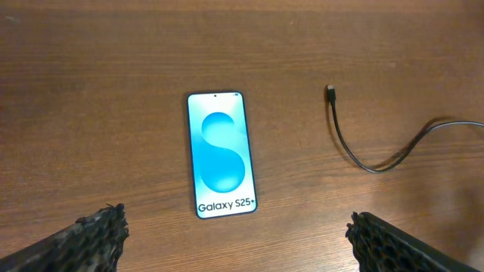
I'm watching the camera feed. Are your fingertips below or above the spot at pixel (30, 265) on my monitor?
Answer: above
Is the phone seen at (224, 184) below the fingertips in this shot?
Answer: nope
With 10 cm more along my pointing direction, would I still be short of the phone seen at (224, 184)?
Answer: yep
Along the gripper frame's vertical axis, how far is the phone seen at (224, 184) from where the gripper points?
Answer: down: 11.6 cm
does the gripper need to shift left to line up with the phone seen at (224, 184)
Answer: yep
